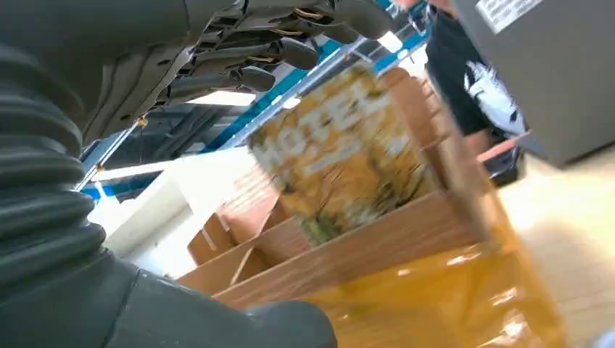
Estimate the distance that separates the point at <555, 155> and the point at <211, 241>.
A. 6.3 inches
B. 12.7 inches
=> B
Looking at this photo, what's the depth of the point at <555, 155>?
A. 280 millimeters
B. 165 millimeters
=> A
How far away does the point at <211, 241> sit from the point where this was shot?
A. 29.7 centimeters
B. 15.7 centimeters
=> A
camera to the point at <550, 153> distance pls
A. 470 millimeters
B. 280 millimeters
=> B
